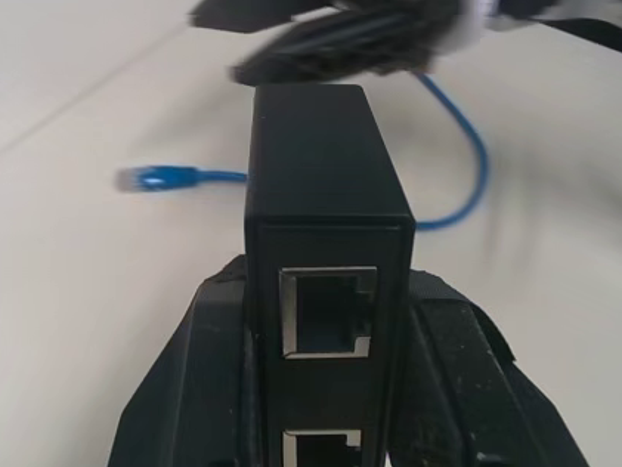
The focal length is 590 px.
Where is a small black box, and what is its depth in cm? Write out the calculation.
Pixel: (327, 272)
Endpoints: (245, 300), (405, 300)
Size in pixels = 405 − 245 = 160 px
Physical size ≈ 2.0 cm
Depth = focal length × physical size ÷ size in pixels = 590 × 2.0 ÷ 160 = 7.4 cm
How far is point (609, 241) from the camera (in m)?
0.336
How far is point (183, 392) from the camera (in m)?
0.063
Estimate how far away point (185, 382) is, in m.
0.064
